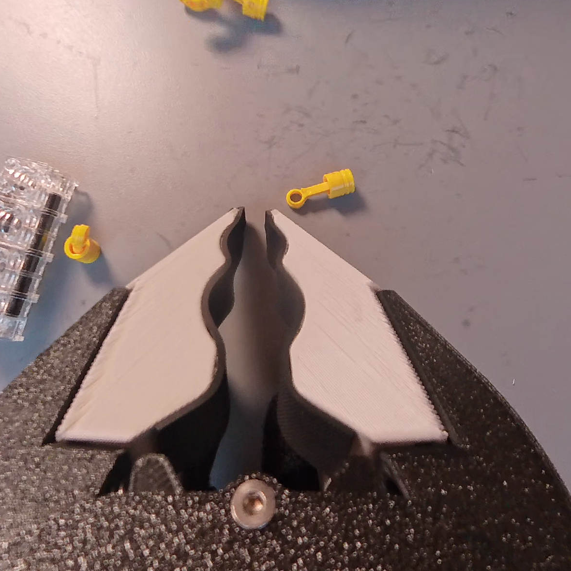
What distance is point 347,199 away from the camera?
0.156 metres

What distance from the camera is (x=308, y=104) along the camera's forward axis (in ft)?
0.528

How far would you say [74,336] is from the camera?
8.2 centimetres

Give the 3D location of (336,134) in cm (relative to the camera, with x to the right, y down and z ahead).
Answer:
(2.1, -6.4, 16.0)

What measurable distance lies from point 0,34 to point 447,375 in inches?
8.78

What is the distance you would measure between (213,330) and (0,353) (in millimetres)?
109

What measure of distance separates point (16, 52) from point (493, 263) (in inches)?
8.73

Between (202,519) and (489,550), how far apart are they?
3.6 cm

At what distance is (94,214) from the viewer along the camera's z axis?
152mm

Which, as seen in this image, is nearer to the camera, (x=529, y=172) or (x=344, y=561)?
(x=344, y=561)

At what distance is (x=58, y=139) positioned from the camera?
0.155 m

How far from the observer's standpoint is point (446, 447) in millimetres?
68

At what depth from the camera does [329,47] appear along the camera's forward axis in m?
0.165

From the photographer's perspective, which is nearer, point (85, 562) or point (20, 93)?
point (85, 562)

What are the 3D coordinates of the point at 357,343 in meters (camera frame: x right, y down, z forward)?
(0.015, 0.012, 0.084)

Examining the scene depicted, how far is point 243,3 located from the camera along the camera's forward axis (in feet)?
0.515

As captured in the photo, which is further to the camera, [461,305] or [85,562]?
[461,305]

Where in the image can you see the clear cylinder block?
(10,247)
